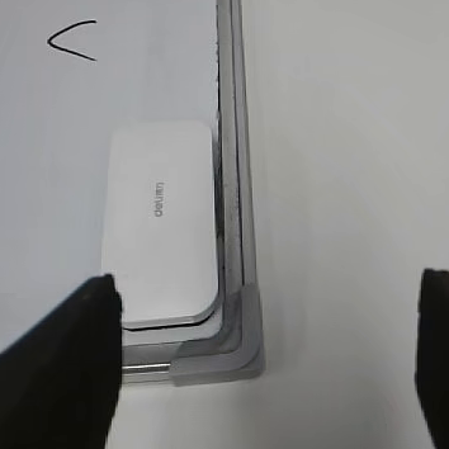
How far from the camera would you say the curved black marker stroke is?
Approximately 482 millimetres.
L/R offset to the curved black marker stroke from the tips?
134 millimetres to the left or so.
